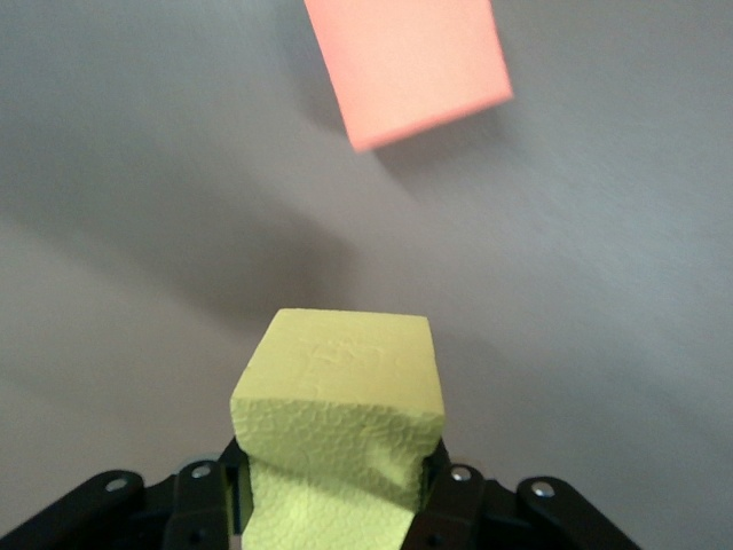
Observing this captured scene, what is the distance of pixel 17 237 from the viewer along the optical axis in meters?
0.253

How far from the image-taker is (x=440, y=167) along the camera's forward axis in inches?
8.95

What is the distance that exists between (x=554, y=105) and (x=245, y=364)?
22.2cm

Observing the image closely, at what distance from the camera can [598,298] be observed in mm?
243

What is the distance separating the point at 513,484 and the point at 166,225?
26.5 cm

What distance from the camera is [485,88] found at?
0.530 ft

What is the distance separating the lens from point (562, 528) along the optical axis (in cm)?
9.3

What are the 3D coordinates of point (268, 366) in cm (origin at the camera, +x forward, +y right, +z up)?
(13.4, -3.1, -2.6)

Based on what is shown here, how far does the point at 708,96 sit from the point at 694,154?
0.086 feet

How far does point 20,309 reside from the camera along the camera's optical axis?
26.7cm

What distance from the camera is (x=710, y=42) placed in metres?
0.203

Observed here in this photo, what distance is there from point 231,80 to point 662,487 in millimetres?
348

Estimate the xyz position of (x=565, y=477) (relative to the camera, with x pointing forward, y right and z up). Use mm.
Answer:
(280, 124, -126)

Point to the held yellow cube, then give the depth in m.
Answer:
(343, 401), 0.122 m

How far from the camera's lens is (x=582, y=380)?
25.9 centimetres

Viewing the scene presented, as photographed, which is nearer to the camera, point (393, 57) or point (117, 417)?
point (393, 57)

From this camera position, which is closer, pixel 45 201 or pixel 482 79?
pixel 482 79

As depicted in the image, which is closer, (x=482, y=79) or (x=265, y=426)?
(x=265, y=426)
